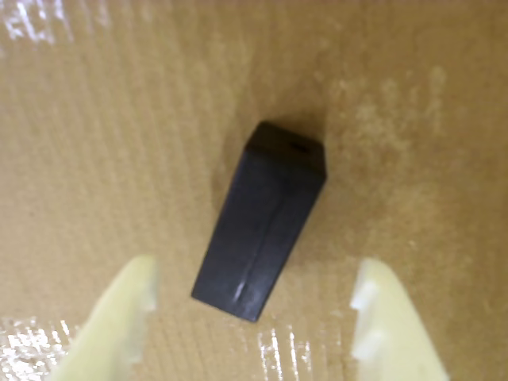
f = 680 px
Measured end to end, the block at (261, 219) is approximately 37 millimetres.
The real-world width of the block at (261, 219) is close to 15 millimetres.
From where the picture was taken, the block at (261, 219) is about 122 millimetres away.
